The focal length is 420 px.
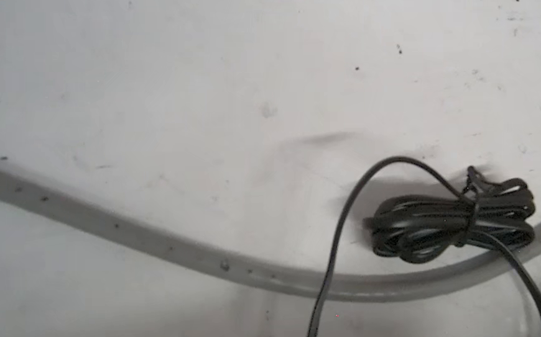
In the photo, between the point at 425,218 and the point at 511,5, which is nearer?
the point at 425,218

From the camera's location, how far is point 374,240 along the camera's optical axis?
0.403 feet

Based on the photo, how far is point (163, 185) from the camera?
0.415ft

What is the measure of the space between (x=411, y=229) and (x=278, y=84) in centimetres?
6.3

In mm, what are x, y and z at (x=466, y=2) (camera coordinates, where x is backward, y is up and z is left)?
(-177, 67, -85)

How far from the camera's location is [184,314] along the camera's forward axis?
11.4cm

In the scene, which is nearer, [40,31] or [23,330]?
[23,330]

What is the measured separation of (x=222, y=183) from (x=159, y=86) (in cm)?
3.4

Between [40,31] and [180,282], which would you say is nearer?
[180,282]

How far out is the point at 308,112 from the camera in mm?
142

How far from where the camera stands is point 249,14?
0.503 feet

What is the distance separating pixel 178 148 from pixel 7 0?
0.06 meters

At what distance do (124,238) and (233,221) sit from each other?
0.03m

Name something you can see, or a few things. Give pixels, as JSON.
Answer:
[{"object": "grey network cable", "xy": [199, 252]}]

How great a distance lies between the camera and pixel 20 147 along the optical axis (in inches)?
4.93

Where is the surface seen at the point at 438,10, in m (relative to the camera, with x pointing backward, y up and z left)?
(-0.171, 0.061, -0.070)

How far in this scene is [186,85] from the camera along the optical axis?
139mm

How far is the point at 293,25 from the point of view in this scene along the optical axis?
15.5 centimetres
